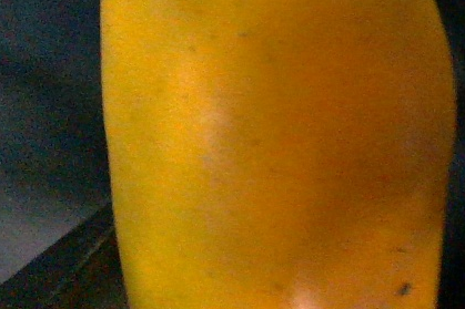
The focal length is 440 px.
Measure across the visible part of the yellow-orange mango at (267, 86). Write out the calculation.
Physical size ≈ 5.7 cm
Opposite edges: (102, 86), (454, 86)
Apparent size = 454 - 102 = 352 px
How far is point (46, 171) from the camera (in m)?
0.103
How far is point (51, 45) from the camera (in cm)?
10.1
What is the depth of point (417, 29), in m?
0.066
